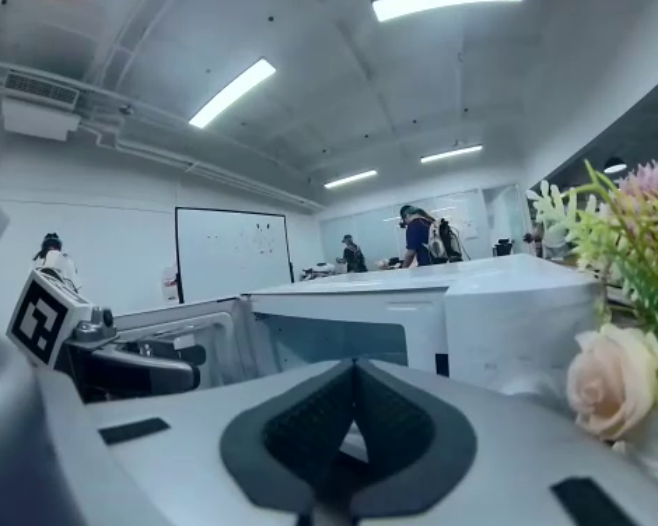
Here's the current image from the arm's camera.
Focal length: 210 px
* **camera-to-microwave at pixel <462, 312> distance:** 0.4 feet
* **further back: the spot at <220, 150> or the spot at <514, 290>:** The spot at <220, 150>
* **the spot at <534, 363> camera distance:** 0.3 feet
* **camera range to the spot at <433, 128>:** 12.9 feet
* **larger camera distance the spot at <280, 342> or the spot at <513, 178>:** The spot at <513, 178>
